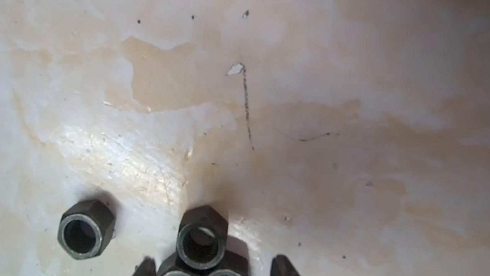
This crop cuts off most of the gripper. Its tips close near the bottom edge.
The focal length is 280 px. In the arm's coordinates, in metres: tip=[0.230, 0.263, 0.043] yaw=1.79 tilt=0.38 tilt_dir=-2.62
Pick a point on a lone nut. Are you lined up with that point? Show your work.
Lone nut: at (86, 232)
Where the gripper would land: (217, 237)
Gap right in the picture: about -0.059 m
Gap up in the picture: about -0.003 m
Picture right, in the arm's axes = (cos(yaw), sin(yaw)) = (cos(1.79), sin(1.79)) = (-0.217, 0.976)
Picture up, in the arm's axes = (-sin(yaw), cos(yaw)) = (-0.976, -0.217)
Move = gap right * picture right + gap up * picture up = -0.059 * (-0.217, 0.976) + (-0.003) * (-0.976, -0.217) = (0.016, -0.057) m
New position = tip + move = (0.230, 0.263) + (0.016, -0.057) = (0.246, 0.206) m
Length of the move = sqrt(0.016^2 + (-0.057)^2) = 0.059 m
Lined up (within 0.02 m)? 0.059 >= 0.02, so no
